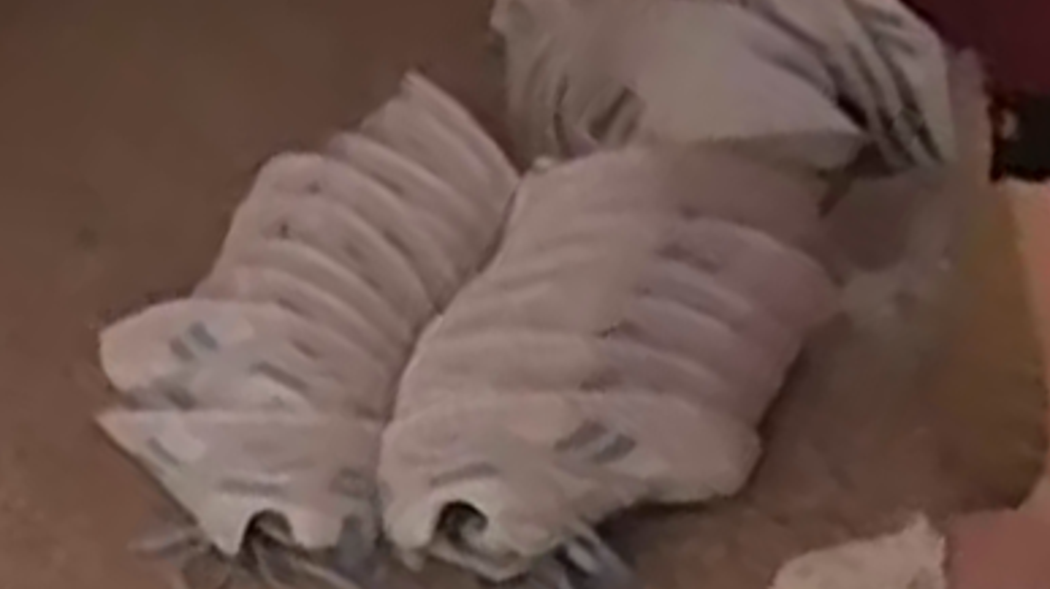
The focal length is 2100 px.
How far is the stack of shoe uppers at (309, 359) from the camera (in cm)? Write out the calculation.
Endpoints: (512, 165), (178, 506)
Physical size ≈ 33.7 cm
Apparent size = √((512 - 178)² + (506 - 165)²) = 477 px
Depth = focal length × physical size / apparent size = 2100 × 33.7 / 477 = 148.4 cm
